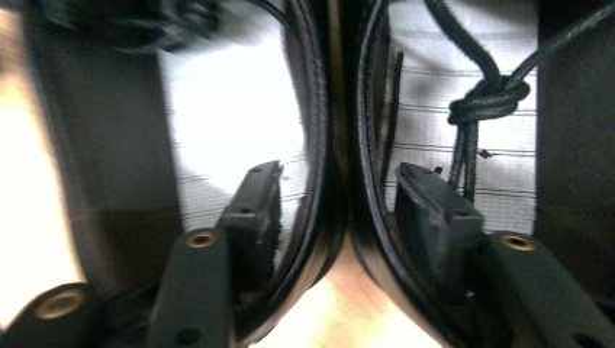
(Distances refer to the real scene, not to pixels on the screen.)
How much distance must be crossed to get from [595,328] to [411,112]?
0.12 metres

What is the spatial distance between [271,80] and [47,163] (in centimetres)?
14.2

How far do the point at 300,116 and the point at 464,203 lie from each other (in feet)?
0.34

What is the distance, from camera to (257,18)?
16.9 cm

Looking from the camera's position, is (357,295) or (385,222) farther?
(357,295)

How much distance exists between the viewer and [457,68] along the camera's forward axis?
156 millimetres

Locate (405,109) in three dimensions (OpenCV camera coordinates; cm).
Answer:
(4.9, -3.3, 15.6)

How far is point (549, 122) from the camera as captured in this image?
144 mm

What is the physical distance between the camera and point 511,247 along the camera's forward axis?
2.60 inches

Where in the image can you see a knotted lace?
(486, 97)

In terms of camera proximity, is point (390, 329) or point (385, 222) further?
point (390, 329)

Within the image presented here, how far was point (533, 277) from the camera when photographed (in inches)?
2.34

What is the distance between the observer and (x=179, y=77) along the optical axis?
16.9 cm

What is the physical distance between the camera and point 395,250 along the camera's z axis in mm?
71

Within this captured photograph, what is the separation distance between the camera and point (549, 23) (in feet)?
0.48

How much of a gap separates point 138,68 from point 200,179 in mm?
64

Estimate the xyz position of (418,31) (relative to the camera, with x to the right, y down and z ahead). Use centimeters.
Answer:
(5.6, -7.2, 15.7)

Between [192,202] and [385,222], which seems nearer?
[385,222]
